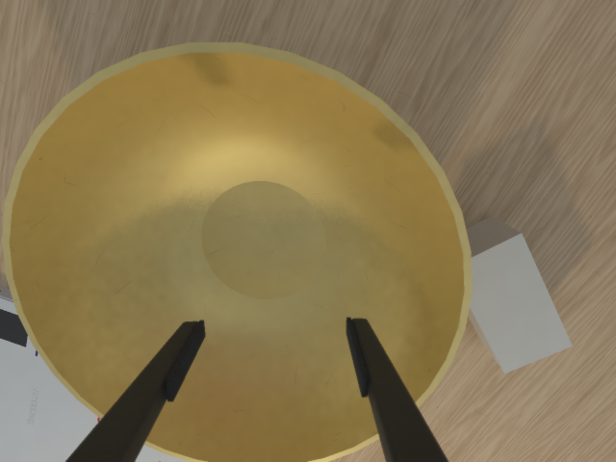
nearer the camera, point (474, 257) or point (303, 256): point (474, 257)
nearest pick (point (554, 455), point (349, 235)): point (349, 235)
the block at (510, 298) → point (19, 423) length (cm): 36
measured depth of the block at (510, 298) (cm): 18
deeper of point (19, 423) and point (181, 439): point (19, 423)
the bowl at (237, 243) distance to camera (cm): 21
